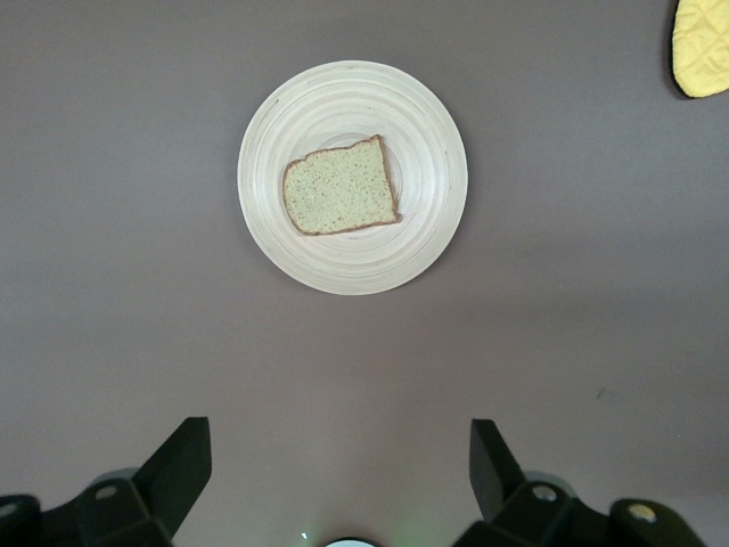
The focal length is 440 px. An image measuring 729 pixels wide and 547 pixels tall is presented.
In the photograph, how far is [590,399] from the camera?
2.141 feet

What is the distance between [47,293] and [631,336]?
0.868 metres

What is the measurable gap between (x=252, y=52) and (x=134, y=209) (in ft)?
0.904

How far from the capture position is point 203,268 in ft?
2.118

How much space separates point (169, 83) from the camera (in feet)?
1.976

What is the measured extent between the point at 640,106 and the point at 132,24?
689 mm

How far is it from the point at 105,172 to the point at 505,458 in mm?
682

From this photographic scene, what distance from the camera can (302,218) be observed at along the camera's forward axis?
59.6 cm

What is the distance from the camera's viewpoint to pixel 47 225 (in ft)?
2.106

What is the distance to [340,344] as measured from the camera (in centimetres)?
65.7

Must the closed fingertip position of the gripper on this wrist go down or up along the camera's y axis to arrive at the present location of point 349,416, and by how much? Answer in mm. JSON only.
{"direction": "down", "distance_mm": 149}

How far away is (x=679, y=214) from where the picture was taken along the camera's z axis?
1.968 ft

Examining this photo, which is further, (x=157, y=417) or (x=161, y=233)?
(x=157, y=417)

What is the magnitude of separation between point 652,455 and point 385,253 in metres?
0.510

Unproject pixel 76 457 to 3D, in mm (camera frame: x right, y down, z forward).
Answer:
(-470, 289, 706)

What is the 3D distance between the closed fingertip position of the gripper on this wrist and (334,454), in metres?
0.565

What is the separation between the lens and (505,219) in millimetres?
617

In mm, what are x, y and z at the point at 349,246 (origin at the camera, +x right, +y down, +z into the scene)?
(-26, -44, 611)

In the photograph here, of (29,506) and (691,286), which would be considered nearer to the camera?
(29,506)

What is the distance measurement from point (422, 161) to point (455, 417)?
0.380 metres

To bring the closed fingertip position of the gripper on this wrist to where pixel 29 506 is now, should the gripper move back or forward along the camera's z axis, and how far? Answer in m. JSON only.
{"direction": "back", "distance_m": 0.065}

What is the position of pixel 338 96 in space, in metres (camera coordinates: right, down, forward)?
(-0.038, -0.237, 0.572)

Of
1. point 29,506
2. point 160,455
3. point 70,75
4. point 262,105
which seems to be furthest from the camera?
point 70,75

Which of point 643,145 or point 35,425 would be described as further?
point 35,425

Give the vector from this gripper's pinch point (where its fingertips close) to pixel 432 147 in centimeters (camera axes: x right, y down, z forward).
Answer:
(9.4, -23.3, 41.2)

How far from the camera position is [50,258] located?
650mm

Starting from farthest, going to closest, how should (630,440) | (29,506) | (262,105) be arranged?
1. (630,440)
2. (262,105)
3. (29,506)
